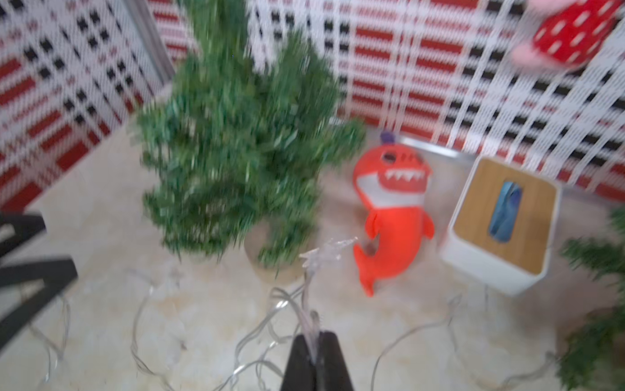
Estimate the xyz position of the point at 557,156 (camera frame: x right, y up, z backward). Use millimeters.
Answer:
(451, 66, -555)

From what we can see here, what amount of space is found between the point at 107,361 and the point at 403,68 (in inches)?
24.73

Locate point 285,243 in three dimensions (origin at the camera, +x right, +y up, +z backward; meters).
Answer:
(-0.025, -0.041, -0.285)

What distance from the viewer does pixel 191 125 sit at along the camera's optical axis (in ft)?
0.789

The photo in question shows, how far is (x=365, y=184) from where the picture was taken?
1.494 ft

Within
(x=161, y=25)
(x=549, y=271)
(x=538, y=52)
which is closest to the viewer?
(x=538, y=52)

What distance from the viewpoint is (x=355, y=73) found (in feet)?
1.990

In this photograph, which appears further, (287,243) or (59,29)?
(59,29)

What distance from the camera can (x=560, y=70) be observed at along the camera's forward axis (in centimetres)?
35.9

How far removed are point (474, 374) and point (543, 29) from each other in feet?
1.293

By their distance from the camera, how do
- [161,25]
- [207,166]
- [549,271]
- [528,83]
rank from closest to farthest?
[207,166] < [549,271] < [528,83] < [161,25]

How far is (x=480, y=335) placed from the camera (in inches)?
15.92

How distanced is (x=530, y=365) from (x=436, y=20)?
0.474m

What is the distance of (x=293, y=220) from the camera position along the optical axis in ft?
0.923

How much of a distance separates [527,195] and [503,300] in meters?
0.152

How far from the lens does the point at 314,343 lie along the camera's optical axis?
9.3 cm

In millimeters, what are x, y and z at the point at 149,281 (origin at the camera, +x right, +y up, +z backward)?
(-246, -120, -457)

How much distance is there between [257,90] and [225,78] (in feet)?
0.095

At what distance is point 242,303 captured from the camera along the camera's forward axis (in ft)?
1.429

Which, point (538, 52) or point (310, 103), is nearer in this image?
point (310, 103)

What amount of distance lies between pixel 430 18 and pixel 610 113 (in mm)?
312

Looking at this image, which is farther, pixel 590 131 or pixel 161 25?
pixel 161 25

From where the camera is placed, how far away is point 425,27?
491 millimetres
